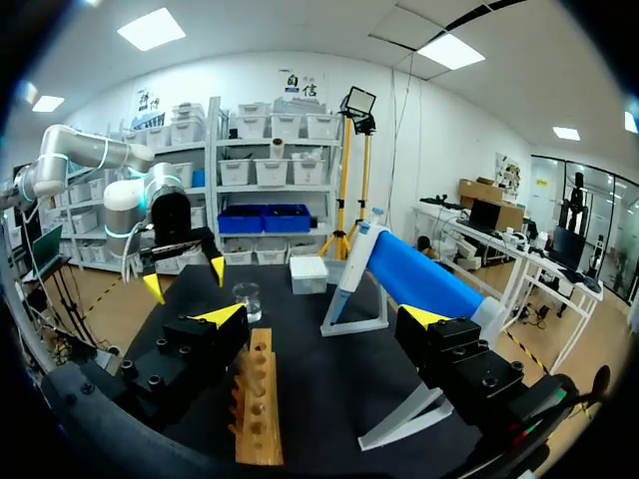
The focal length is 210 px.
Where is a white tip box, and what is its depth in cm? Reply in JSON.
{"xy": [310, 273], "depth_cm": 59.7}
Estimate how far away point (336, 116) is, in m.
1.672
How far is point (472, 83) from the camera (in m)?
1.798
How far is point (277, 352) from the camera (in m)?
0.384
